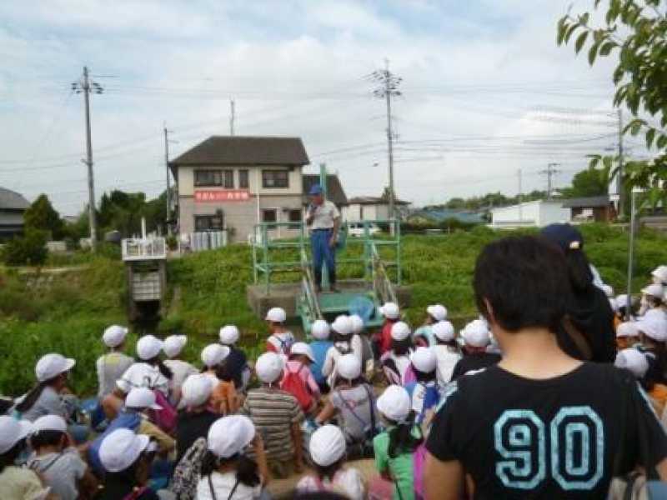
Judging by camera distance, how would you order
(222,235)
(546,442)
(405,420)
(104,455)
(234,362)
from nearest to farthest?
(546,442) < (104,455) < (405,420) < (234,362) < (222,235)

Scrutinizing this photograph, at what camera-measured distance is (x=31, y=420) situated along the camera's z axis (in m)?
4.23

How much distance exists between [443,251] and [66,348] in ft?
52.8

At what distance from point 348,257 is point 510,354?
17.9m

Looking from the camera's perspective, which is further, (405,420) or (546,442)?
(405,420)

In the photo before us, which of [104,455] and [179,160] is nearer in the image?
[104,455]

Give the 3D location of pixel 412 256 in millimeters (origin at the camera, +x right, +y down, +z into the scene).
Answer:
(2884, 229, 21078)

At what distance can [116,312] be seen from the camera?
18703mm

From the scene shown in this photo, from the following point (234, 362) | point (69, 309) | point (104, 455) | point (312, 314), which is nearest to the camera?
point (104, 455)

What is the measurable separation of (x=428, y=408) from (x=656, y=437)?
289cm

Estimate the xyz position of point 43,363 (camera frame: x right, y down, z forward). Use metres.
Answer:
(-2.27, 0.89, 4.50)

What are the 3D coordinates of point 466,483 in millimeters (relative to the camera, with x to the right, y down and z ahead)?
(338, 595, 1465)

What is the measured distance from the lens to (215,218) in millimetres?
33125

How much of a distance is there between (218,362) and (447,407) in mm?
3974

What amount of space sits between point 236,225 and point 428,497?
3242 cm

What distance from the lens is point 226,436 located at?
9.96ft

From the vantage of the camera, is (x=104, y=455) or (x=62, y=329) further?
(x=62, y=329)

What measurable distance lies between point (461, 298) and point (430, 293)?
90 centimetres

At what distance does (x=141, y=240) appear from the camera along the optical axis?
1942cm

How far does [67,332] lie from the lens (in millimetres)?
9773

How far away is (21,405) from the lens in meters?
4.39

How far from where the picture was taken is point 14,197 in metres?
45.8

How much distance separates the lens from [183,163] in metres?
32.7
